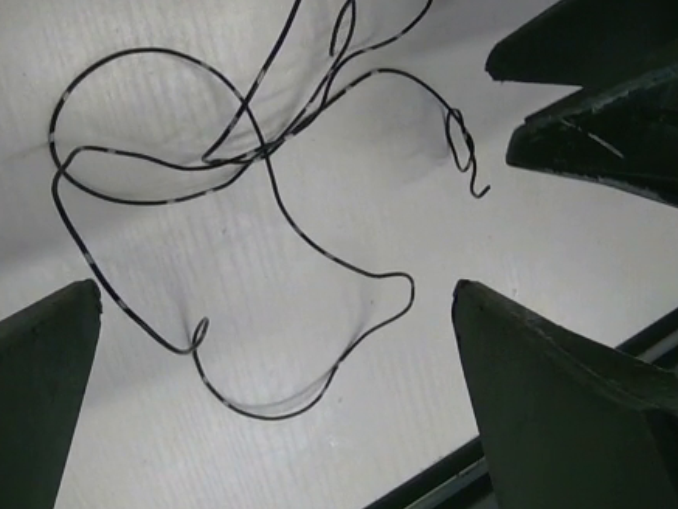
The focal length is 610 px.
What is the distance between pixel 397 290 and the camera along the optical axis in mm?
263

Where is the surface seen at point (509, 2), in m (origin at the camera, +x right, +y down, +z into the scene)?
(0.070, -0.103, 0.251)

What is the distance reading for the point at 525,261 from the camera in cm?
30.0

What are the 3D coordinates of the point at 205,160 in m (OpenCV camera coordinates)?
(-0.045, -0.032, 0.201)

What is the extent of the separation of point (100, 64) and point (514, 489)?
15.5cm

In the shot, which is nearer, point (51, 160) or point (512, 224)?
point (51, 160)

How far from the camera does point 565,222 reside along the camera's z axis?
308 millimetres

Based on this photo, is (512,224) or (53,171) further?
(512,224)

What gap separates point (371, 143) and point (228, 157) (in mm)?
59

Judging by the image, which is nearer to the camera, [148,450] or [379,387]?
[148,450]

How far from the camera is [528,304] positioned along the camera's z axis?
0.31 m

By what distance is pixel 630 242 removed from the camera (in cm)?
34.1

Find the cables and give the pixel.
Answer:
[247,152]

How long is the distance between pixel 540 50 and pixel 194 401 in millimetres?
175

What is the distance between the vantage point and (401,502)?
0.30 meters

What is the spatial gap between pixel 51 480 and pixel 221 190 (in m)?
0.12

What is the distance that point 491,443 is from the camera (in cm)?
12.7

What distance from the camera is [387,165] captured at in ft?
0.79
